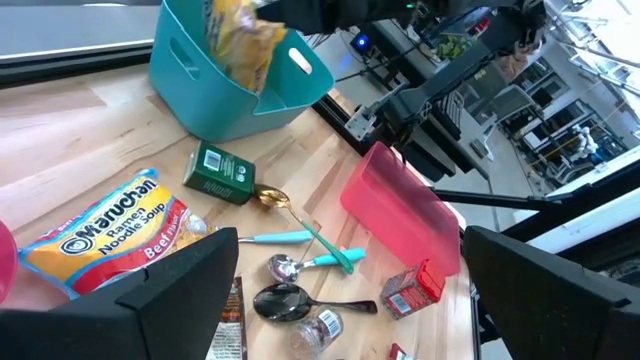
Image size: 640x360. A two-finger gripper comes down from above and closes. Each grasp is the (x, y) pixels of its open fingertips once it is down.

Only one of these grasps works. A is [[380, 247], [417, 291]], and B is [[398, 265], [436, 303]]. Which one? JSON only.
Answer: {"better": "B", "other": "finger_hits_object"}

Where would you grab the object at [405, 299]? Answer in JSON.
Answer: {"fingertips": [[399, 262], [435, 306]]}

